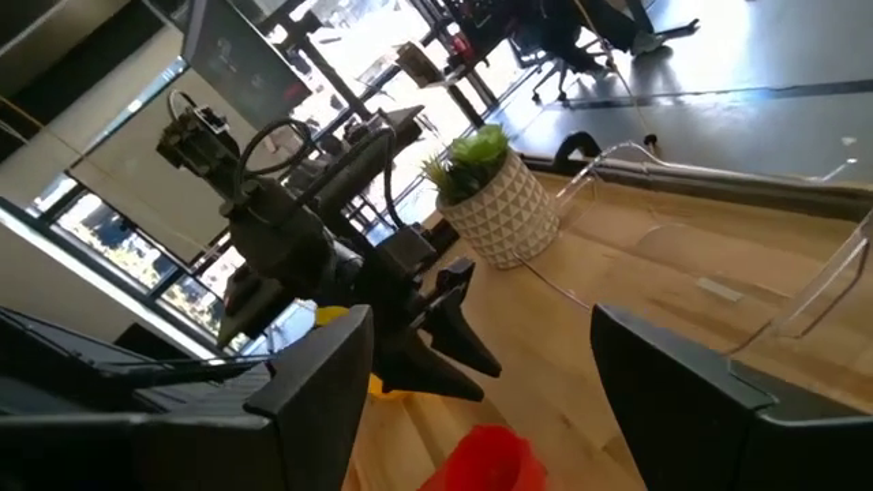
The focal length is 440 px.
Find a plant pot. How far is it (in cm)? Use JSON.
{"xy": [505, 220], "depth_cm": 56.8}
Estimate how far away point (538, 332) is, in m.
0.499
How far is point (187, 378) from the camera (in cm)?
68.4
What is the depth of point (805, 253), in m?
0.361
